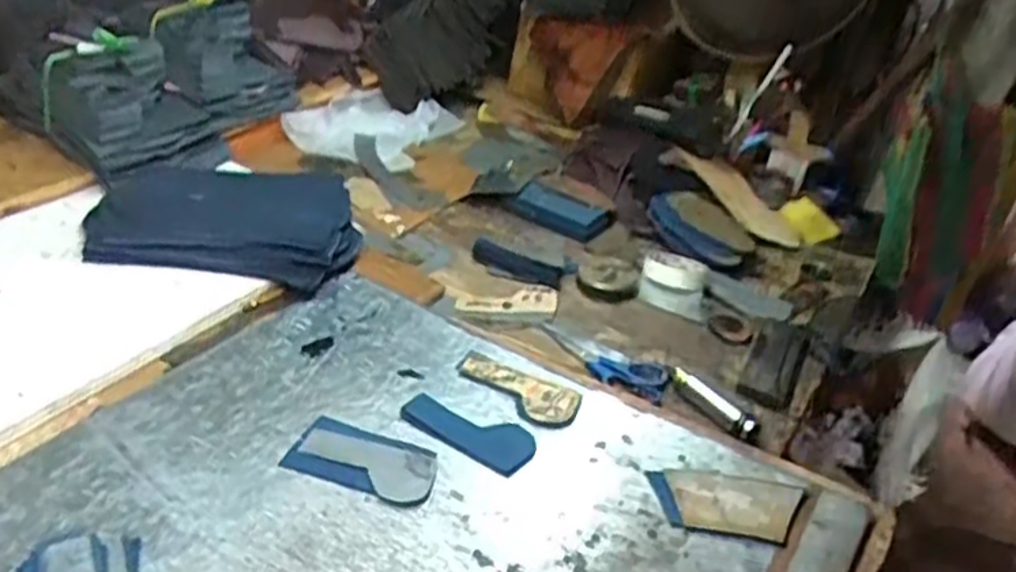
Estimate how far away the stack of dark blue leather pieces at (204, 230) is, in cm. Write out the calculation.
Edges: (82, 224), (360, 235)
Physical size ~ 32.6 cm
Apparent size = sqrt((360 - 82)**2 + (235 - 224)**2) = 278 px
Focal length ~ 800 px
Depth = focal length * physical size / apparent size = 800 * 32.6 / 278 = 93.8 cm
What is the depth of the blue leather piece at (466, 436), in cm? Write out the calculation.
Edges: (413, 397), (530, 460)
Physical size ~ 12.6 cm
Apparent size = sqrt((530 - 413)**2 + (460 - 397)**2) = 133 px
Depth = focal length * physical size / apparent size = 800 * 12.6 / 133 = 75.8 cm
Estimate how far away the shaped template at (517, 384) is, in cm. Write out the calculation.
Edges: (456, 368), (577, 414)
Physical size ~ 13.2 cm
Apparent size = sqrt((577 - 456)**2 + (414 - 368)**2) = 129 px
Depth = focal length * physical size / apparent size = 800 * 13.2 / 129 = 81.9 cm
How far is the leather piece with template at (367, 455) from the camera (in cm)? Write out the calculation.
Edges: (299, 439), (433, 485)
Physical size ~ 12.8 cm
Apparent size = sqrt((433 - 299)**2 + (485 - 439)**2) = 142 px
Depth = focal length * physical size / apparent size = 800 * 12.8 / 142 = 72.1 cm
